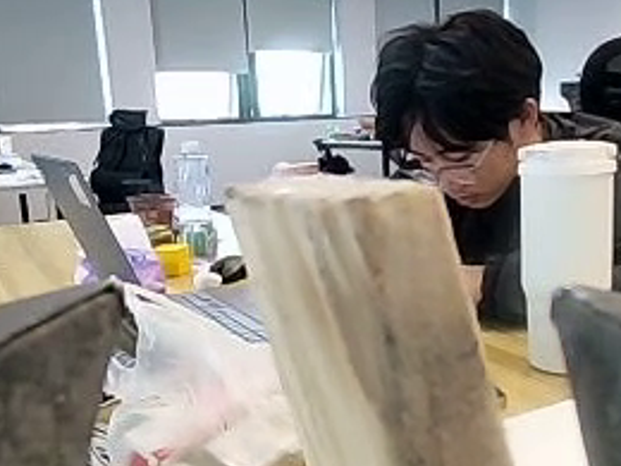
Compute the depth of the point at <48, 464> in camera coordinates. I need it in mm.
about 77 mm
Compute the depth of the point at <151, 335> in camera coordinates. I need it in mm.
about 511 mm
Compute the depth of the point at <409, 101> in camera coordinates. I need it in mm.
about 864 mm
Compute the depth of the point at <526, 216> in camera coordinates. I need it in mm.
about 622 mm
